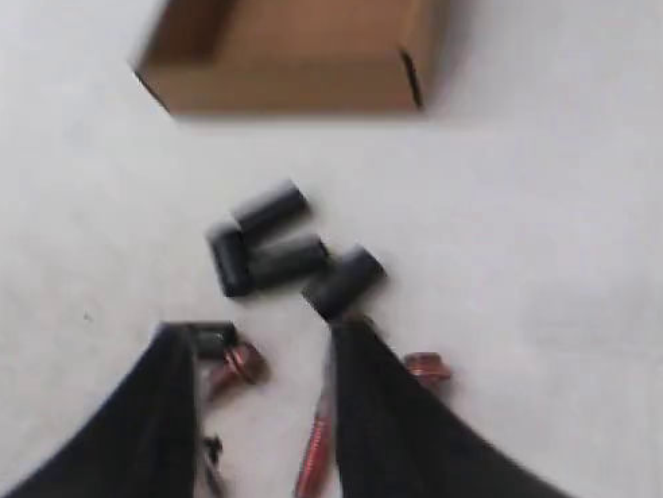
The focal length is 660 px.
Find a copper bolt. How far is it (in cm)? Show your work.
Pixel: (245, 367)
Edge pixels: (207, 383), (261, 356)
Size in the image = sqrt((261 - 207)^2 + (383 - 356)^2) = 60 px
Physical size: about 2.5 cm
Depth = focal length * physical size / size in the image = 660 * 2.5 / 60 = 27.5 cm
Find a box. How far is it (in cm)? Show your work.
Pixel: (307, 3)
Edge pixels: (166, 6), (446, 6)
Size in the image = 446 - 166 = 280 px
Physical size: about 15.5 cm
Depth = focal length * physical size / size in the image = 660 * 15.5 / 280 = 36.5 cm
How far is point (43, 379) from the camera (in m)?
0.32
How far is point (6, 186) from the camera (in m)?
0.39
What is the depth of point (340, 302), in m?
0.27
